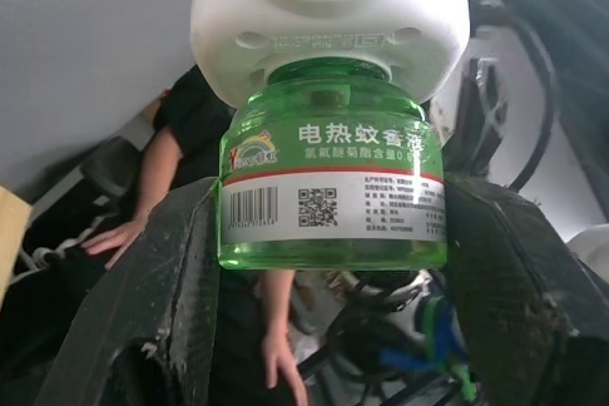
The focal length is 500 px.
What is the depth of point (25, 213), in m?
0.505
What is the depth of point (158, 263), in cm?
6.9
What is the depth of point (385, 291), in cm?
33.8
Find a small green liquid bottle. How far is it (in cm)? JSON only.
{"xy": [332, 163], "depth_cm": 8.1}
